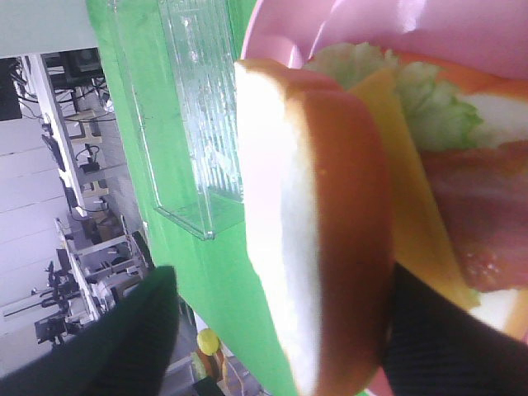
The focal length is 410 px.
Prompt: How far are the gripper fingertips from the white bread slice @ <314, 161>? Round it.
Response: The distance separating the white bread slice @ <314, 161> from the fingertips is 2 in.

